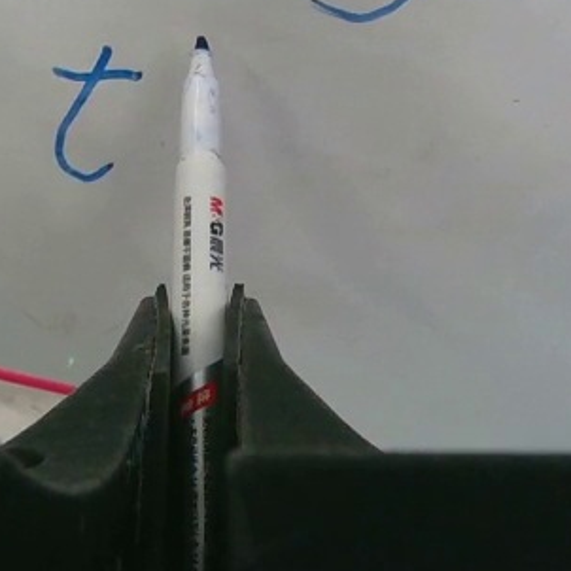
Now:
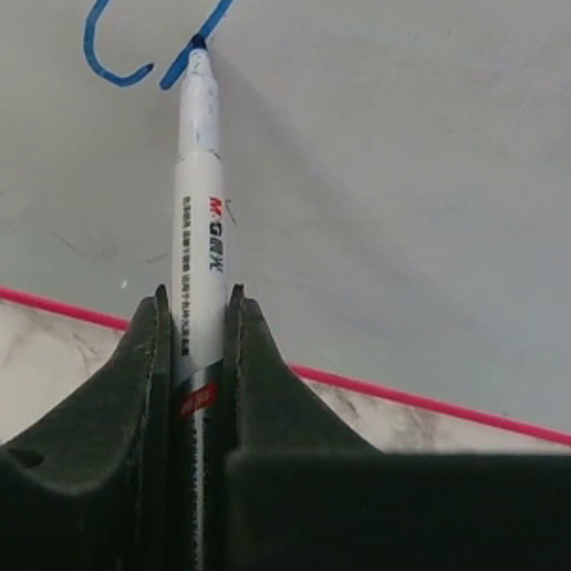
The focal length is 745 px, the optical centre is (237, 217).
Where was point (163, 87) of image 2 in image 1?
[122, 180]
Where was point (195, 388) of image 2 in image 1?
on the gripper
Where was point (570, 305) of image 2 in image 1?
[466, 356]
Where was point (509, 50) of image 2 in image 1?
[397, 149]
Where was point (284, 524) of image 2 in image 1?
on the gripper
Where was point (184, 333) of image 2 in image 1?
on the gripper
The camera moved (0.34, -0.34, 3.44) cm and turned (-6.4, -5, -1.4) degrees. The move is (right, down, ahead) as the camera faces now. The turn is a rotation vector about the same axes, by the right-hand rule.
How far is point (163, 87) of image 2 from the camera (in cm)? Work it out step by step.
Match in image 1: (122, 180)
Lens distortion: small
Corrected for the turn = (122, 180) rotated by (6.4, 5, 1.4) degrees = (189, 94)
Parallax in x = 189 - 163 = 26 px
Pixels from centre = 189 - 237 = -48 px
Depth = (focal length * move right - pixels from centre * move ahead) / parallax = (745 * 0.34 - (-48) * 3.44) / 26 = (253.3 - (-165.12)) / 26 = 418.42 / 26 = 16.1 cm
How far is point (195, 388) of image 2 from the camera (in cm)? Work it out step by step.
Match in image 1: it moves with the camera, so can't triangulate
Depth by eye ~ 9.4 cm
